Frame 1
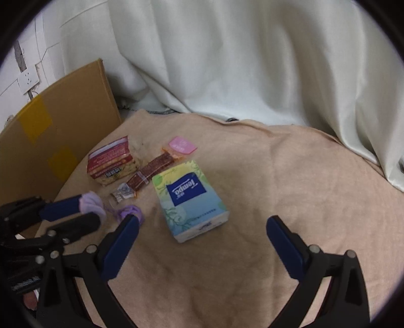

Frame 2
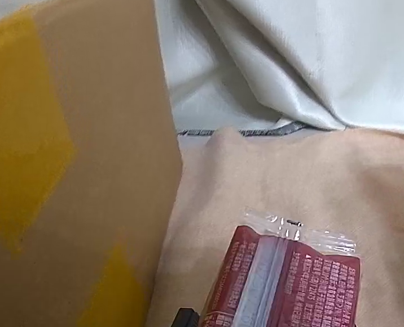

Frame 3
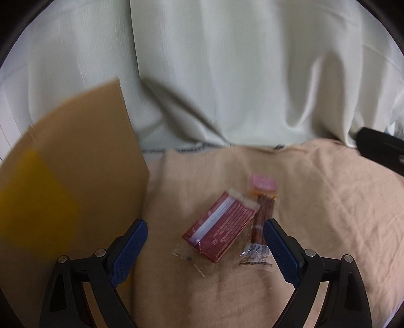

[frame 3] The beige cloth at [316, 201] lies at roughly 18.3cm from the camera.
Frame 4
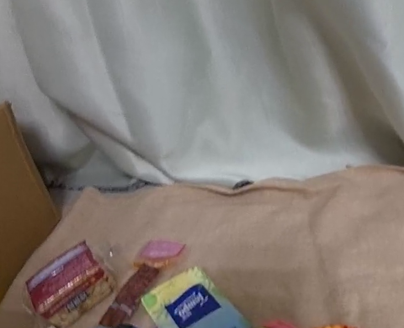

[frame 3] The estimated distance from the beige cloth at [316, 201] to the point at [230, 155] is 15.6cm.
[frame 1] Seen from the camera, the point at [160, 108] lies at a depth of 32.3cm.
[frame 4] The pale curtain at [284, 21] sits 28.1cm from the camera.
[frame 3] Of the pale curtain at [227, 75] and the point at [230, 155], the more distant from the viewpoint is the point at [230, 155].
